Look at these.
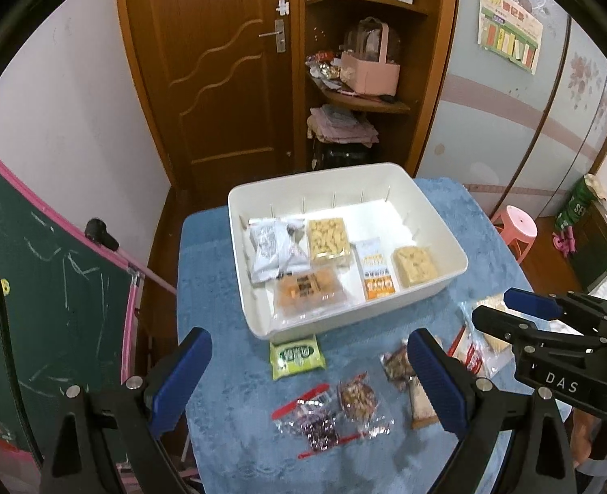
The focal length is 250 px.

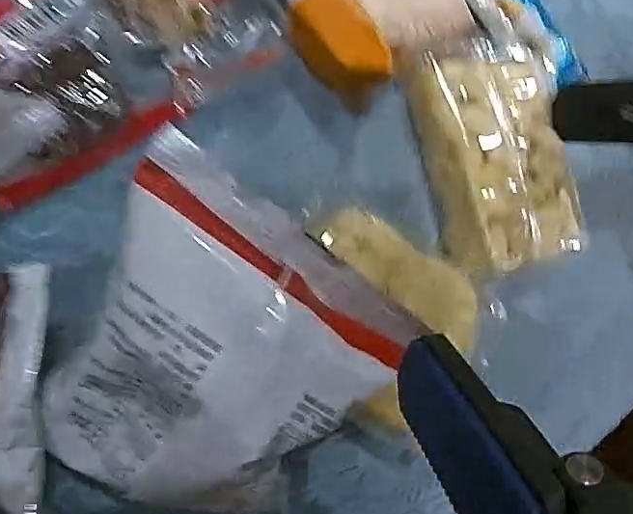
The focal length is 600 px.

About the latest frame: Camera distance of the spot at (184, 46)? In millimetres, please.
Roughly 199 mm.
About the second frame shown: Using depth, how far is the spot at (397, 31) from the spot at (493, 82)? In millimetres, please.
About 44 mm apart.
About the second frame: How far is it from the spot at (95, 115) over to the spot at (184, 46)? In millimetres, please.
The distance is about 42 mm.
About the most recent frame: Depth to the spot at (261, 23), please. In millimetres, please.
I'd say 210 mm.
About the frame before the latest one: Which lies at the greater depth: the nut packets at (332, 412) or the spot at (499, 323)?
The nut packets at (332, 412).
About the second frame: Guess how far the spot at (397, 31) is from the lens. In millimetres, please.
It's roughly 222 mm from the lens.
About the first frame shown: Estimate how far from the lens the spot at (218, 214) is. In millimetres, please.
Close to 487 mm.
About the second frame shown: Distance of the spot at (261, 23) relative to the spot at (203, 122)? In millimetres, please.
Approximately 46 mm.
